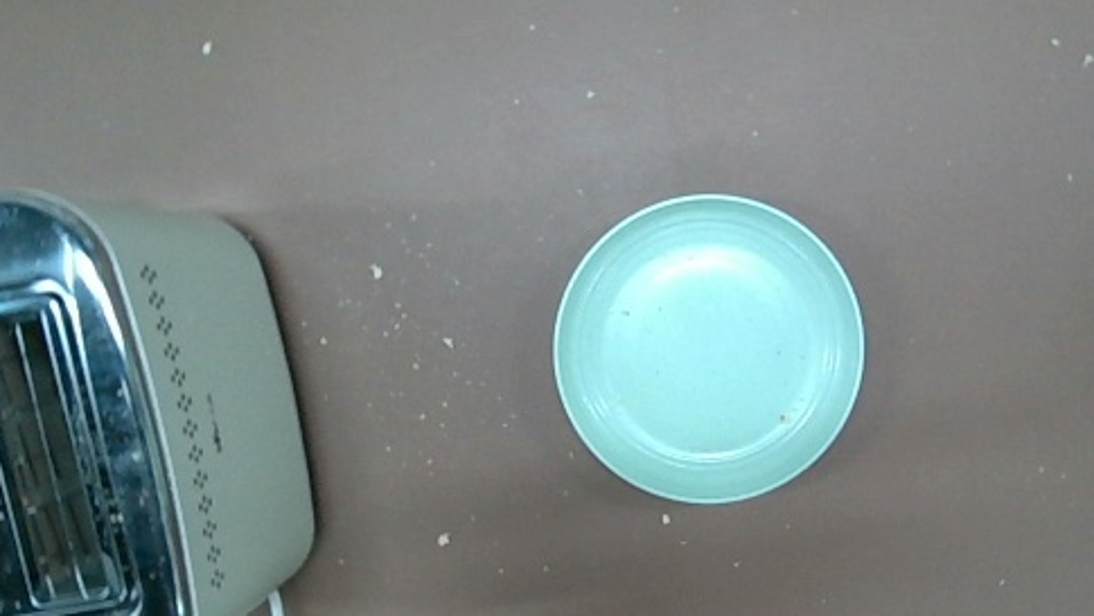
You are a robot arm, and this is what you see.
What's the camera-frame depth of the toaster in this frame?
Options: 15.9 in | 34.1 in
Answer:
15.9 in
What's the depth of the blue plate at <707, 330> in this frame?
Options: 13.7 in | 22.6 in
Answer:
22.6 in
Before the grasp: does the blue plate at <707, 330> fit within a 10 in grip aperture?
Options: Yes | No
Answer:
Yes
